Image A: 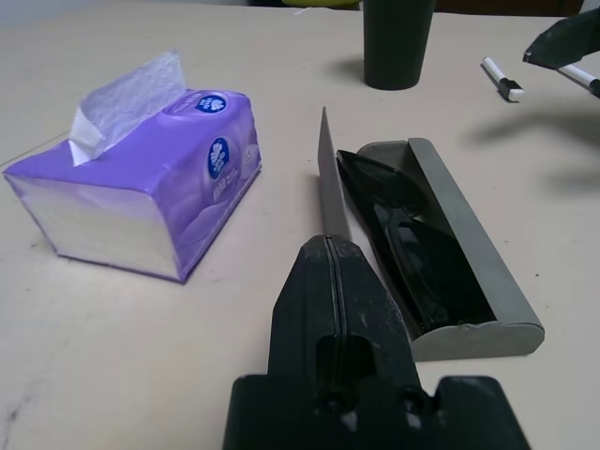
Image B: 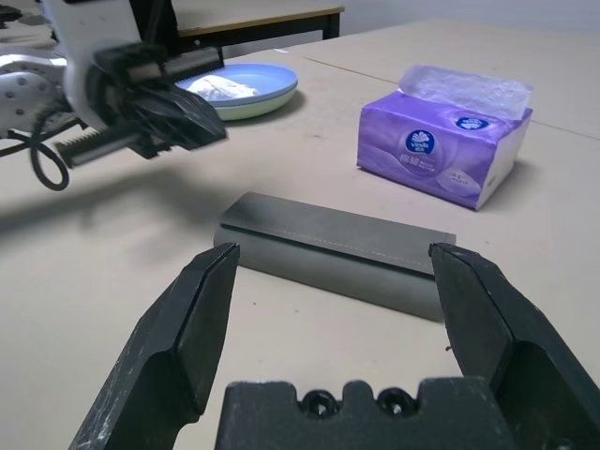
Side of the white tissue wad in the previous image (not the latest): left.
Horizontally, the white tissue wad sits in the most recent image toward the right.
